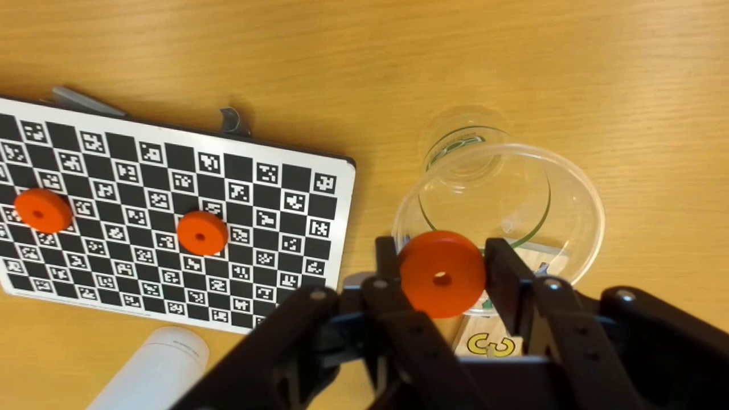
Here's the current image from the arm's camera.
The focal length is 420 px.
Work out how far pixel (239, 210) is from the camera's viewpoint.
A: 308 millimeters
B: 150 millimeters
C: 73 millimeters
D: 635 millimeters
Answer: A
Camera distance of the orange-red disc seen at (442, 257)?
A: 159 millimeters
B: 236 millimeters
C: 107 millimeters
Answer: A
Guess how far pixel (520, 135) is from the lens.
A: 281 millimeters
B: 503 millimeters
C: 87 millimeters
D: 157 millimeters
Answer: A
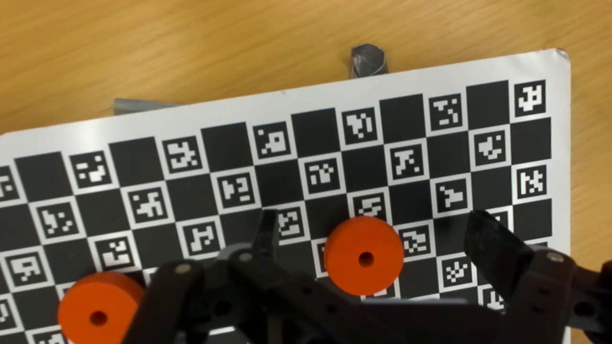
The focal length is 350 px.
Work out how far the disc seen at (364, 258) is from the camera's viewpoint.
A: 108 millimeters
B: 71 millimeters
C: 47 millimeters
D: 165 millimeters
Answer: D
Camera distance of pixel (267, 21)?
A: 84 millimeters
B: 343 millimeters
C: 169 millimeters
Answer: C
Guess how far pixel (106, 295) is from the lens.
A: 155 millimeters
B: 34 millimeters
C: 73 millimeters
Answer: A
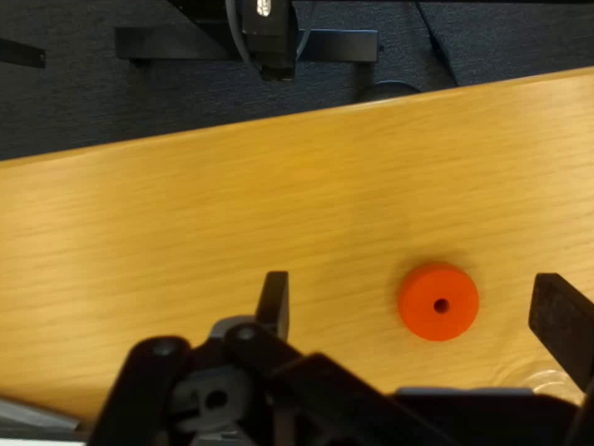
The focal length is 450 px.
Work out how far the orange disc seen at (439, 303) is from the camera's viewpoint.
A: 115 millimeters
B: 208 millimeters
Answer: B
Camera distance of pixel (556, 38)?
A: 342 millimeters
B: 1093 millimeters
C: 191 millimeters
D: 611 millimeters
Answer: B
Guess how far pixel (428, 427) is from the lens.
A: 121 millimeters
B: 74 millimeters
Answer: B
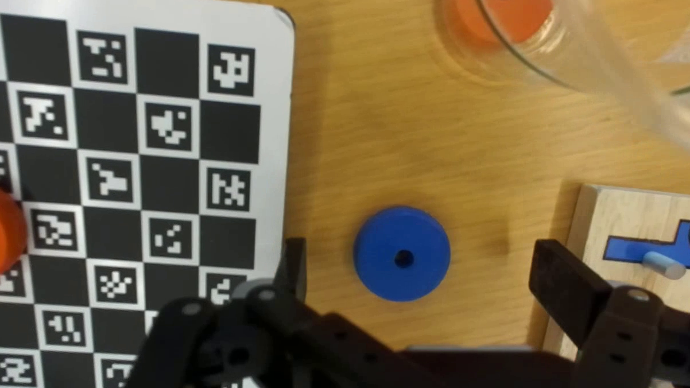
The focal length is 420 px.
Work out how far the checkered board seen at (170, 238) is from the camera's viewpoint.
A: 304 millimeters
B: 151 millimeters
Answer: B
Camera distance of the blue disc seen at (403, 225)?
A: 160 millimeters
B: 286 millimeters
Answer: A
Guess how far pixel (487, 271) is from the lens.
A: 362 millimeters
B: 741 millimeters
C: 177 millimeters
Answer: C
